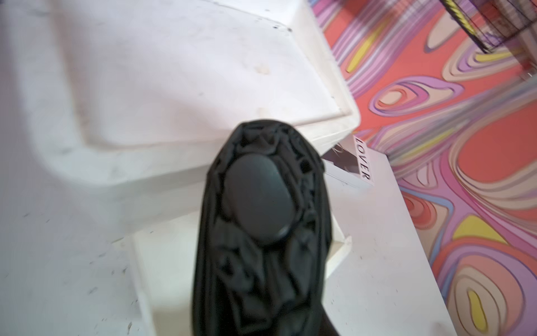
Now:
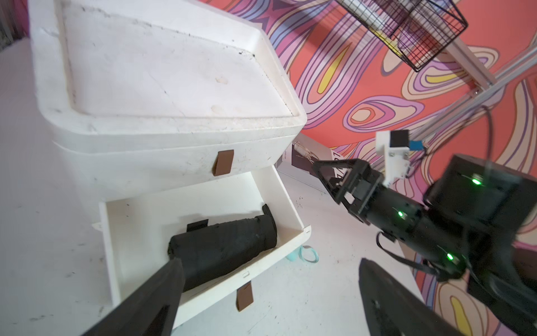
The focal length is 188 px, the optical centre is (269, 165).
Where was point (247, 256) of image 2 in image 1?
hidden
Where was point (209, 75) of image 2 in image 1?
[247, 62]
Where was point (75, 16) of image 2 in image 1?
out of view
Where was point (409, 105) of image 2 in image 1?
[446, 88]
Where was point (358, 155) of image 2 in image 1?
[379, 140]
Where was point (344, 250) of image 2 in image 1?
[366, 244]
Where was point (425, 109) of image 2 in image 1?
[463, 92]
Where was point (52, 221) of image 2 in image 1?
[66, 231]
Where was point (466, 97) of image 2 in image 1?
[516, 79]
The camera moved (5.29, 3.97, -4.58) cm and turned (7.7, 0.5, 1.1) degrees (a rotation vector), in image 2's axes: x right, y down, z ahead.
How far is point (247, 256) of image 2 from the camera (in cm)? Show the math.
In image 1: hidden, so can't triangulate
Depth by eye ≈ 27.5 cm
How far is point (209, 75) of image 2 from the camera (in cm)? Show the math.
In image 1: (247, 62)
Lens distortion: small, but non-square pixels can throw off triangulation
Depth by eye ≈ 24.3 cm
